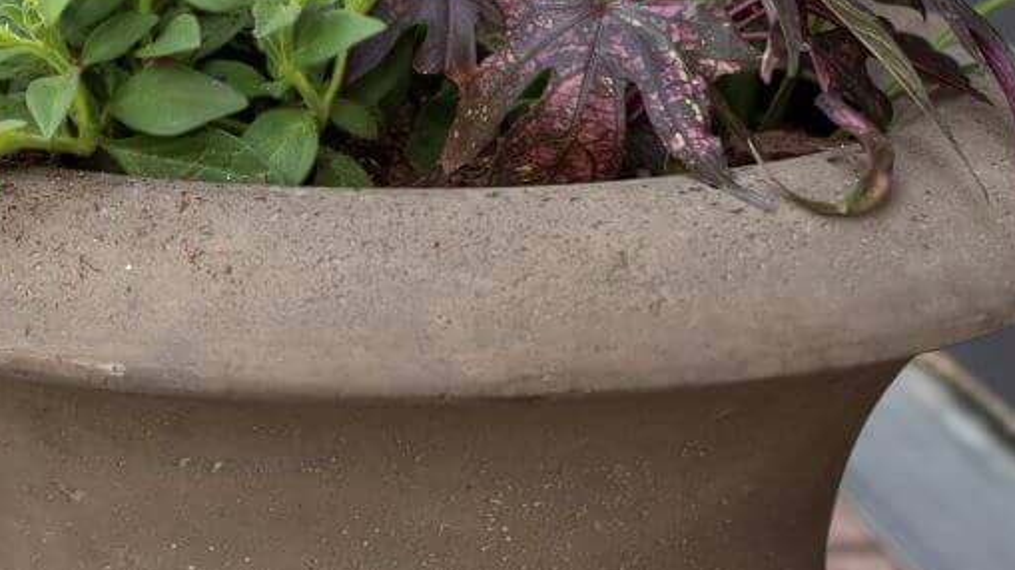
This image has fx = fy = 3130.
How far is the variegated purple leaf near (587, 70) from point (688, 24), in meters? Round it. I get 0.03 meters.
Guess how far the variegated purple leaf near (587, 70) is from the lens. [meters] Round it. Looks like 0.93 meters.
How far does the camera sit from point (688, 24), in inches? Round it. I'd say 37 inches.
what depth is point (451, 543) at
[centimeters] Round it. Somewhere near 91 centimeters.
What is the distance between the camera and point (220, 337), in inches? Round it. Point (220, 337) sits about 34 inches away.
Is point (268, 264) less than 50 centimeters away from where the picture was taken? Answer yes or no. No
